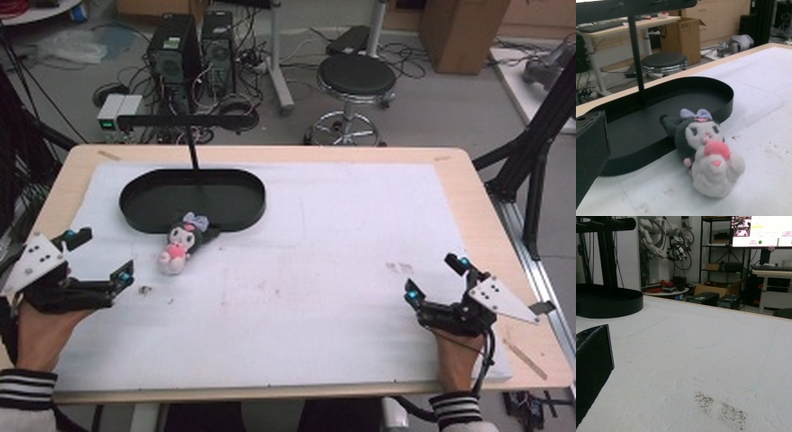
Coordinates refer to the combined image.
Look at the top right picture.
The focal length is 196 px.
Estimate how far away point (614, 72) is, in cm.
209.3
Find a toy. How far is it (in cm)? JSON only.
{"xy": [706, 151], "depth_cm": 20.5}
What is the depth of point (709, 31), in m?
2.816
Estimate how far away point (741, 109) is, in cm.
36.5
